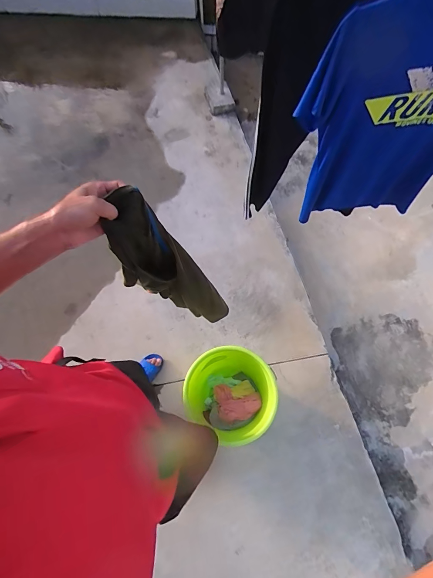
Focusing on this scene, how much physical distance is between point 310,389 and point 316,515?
51.8cm

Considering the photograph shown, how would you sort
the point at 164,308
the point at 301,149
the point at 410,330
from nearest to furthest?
the point at 164,308 → the point at 410,330 → the point at 301,149

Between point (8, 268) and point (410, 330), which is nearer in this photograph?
point (8, 268)

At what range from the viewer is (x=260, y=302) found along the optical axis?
1.663 m

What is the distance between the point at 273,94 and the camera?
1037 millimetres

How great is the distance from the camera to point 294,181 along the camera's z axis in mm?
2173

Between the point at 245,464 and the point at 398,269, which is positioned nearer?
the point at 245,464

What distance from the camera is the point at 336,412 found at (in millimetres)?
1479

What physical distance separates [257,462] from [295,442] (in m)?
0.192

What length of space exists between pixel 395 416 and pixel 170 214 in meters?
1.675

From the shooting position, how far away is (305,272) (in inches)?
78.59

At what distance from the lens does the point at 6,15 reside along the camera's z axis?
6.424 ft

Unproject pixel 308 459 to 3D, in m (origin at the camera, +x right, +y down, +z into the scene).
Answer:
(0.407, 0.753, 1.377)

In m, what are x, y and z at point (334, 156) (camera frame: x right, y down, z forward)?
(0.290, -0.324, 0.765)

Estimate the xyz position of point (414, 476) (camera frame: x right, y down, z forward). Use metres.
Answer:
(0.996, 0.940, 1.567)

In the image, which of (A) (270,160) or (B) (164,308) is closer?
(A) (270,160)

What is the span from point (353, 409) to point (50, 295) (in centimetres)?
169.1

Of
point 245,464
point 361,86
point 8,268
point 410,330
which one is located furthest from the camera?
point 410,330

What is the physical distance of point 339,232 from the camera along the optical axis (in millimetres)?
1924

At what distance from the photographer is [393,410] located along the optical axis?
5.516 ft

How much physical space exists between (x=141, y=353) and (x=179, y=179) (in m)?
1.067

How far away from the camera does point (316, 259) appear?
6.494ft

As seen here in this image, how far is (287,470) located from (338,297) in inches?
39.04
